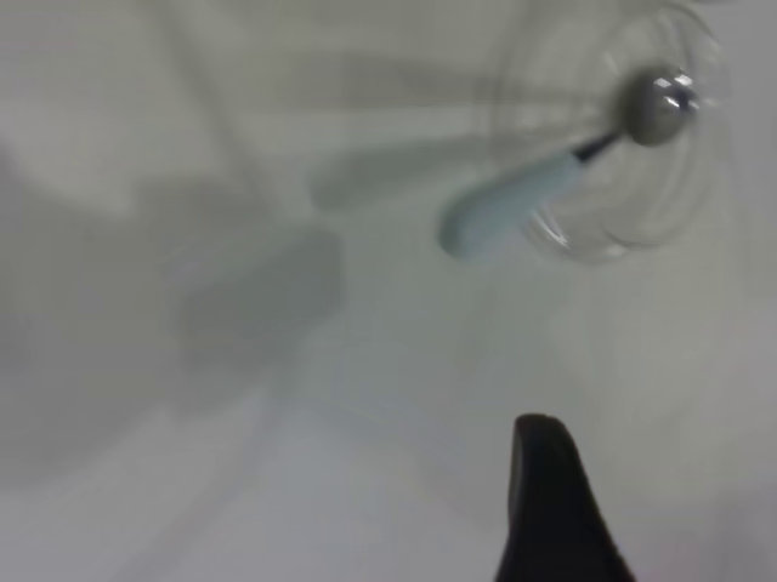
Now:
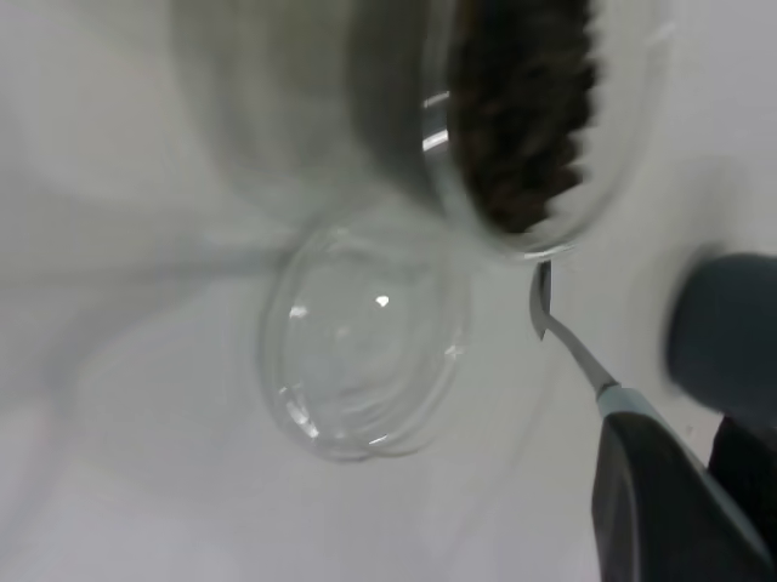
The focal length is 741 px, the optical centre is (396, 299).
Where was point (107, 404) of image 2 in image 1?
[423, 165]
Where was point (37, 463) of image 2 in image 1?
[370, 212]
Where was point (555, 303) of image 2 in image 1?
out of view
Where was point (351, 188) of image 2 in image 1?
out of view
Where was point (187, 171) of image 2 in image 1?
out of view
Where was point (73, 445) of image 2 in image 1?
[397, 200]
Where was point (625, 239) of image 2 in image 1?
out of view
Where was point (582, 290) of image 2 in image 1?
out of view
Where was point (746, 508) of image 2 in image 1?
on the gripper
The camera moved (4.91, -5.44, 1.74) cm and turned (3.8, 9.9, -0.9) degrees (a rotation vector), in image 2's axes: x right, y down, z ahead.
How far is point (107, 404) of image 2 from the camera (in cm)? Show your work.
Match in image 1: (423, 165)
Lens distortion: small
Corrected for the turn = (423, 165) rotated by (-3.8, -9.9, 0.9) degrees = (296, 214)
Parallax in y = 214 − 404 = -190 px
Pixels from centre = 214 − 299 = -85 px
Depth = (focal length × move down − pixels from centre × move ahead) / parallax = (741 × (-5.44) − (-85) × 1.74) / (-190) = (-4031.04 − (-147.9)) / (-190) = -3883.14 / (-190) = 20.4 cm
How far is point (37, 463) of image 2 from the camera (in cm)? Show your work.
Match in image 1: (370, 212)
Lens distortion: small
Corrected for the turn = (370, 212) rotated by (-3.8, -9.9, 0.9) degrees = (241, 259)
Parallax in x = 241 − 37 = 204 px
Pixels from centre = 241 − 396 = -155 px
Depth = (focal length × move right − pixels from centre × move ahead) / parallax = (741 × 4.91 − (-155) × 1.74) / 204 = (3638.31 − (-269.7)) / 204 = 3908.01 / 204 = 19.2 cm
